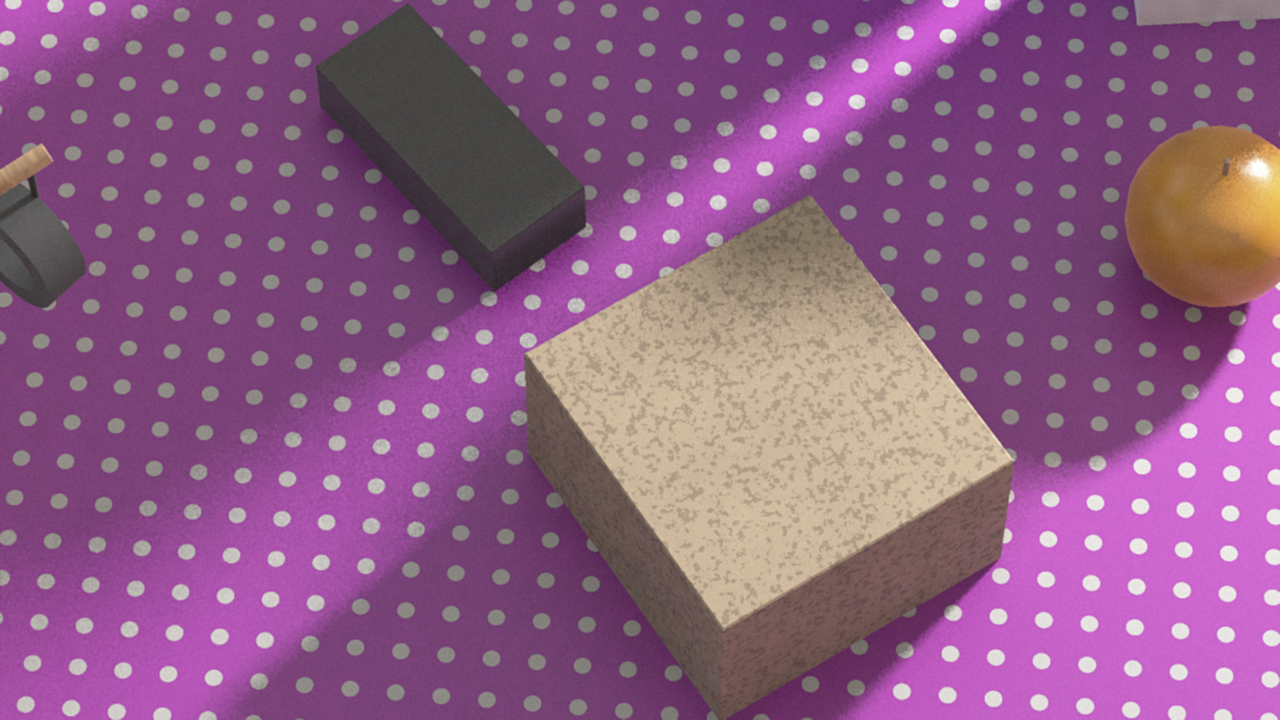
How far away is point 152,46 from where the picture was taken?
6.963 ft

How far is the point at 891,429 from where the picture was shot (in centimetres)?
193.6

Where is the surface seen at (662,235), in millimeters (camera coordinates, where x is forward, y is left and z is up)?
(2077, -9, 52)

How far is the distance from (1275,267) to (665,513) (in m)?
0.286

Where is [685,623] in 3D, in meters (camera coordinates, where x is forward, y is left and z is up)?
(1.939, -0.018, -0.103)

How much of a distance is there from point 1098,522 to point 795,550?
16.2 cm

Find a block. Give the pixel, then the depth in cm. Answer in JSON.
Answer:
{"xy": [451, 147], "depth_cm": 205.9}

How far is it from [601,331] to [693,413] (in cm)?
5.2

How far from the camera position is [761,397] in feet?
6.373

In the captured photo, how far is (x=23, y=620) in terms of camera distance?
6.531 feet

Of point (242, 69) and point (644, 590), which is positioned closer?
point (644, 590)

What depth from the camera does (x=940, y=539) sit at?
194.9 cm

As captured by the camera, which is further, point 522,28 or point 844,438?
point 522,28

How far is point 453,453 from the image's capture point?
6.650 ft

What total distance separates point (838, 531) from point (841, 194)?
0.721 ft

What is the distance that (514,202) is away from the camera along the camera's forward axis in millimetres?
2046

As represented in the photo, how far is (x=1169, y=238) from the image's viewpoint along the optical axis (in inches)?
79.23
